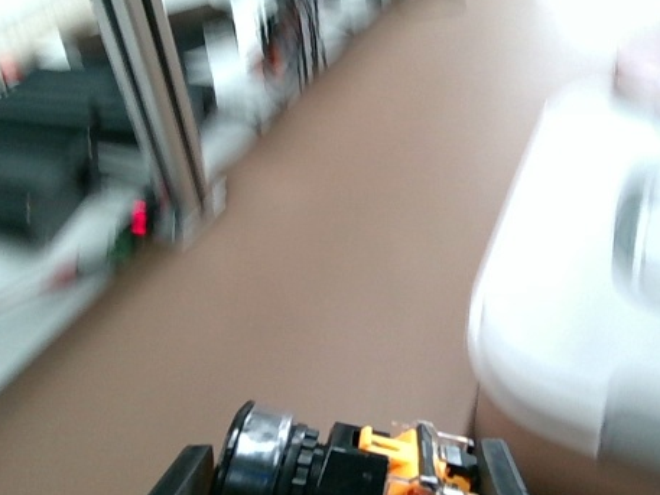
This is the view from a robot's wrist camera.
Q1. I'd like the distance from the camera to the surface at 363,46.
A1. It's roughly 95.7 cm from the lens.

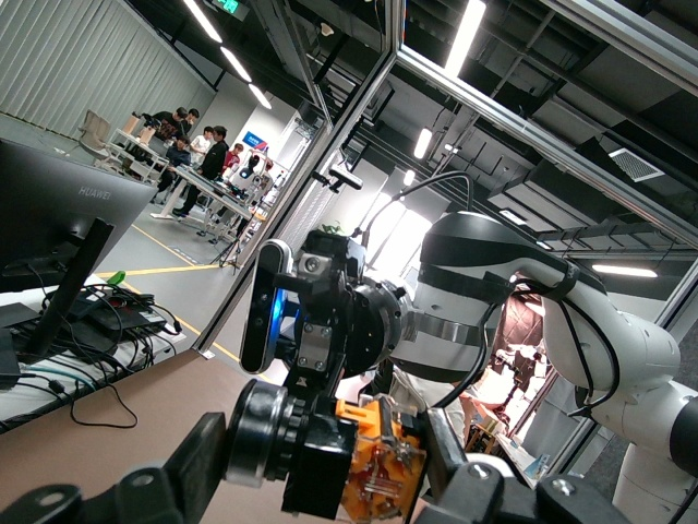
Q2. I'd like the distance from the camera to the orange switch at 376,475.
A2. It's roughly 13.0 cm from the lens.

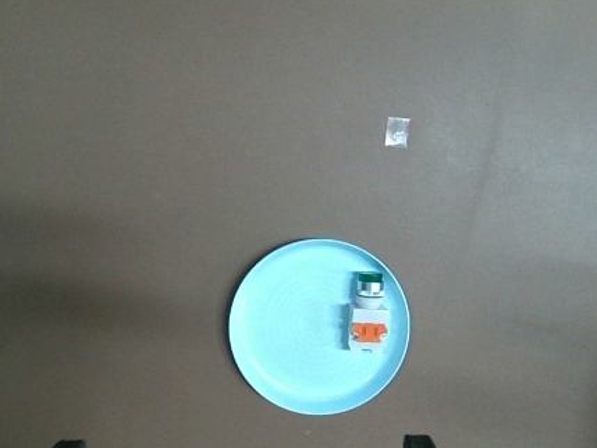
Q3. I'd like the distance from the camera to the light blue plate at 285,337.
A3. It's roughly 55.9 cm from the lens.

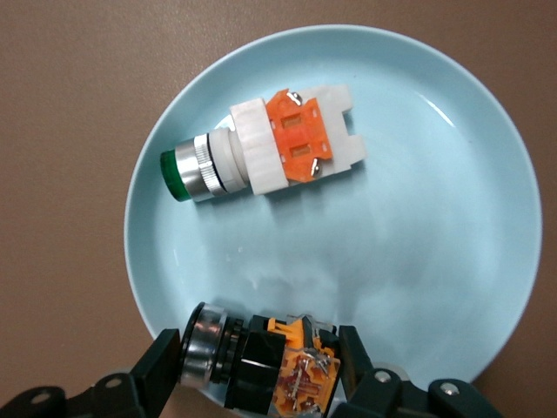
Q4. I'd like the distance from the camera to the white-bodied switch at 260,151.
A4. It's roughly 13.3 cm from the lens.

